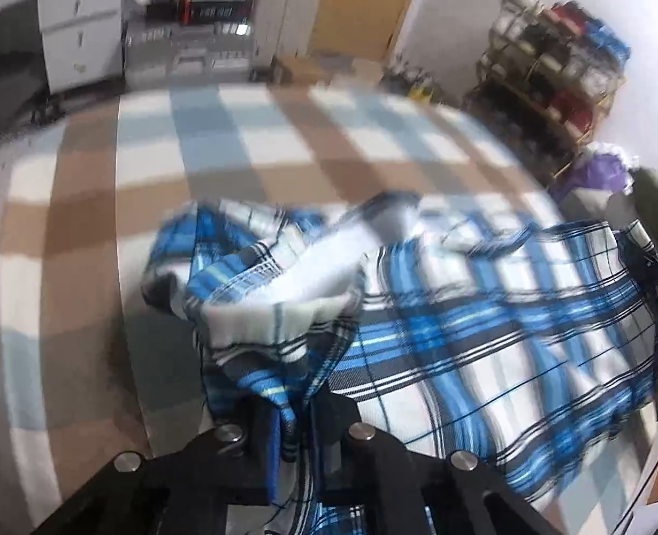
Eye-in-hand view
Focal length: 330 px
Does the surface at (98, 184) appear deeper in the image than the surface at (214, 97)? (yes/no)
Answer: No.
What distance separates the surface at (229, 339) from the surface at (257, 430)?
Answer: 0.030 m.
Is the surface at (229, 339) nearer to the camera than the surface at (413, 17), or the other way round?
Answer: The surface at (229, 339).
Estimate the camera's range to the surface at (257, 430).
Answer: 0.075 m.
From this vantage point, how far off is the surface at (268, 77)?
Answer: 1.191 m.
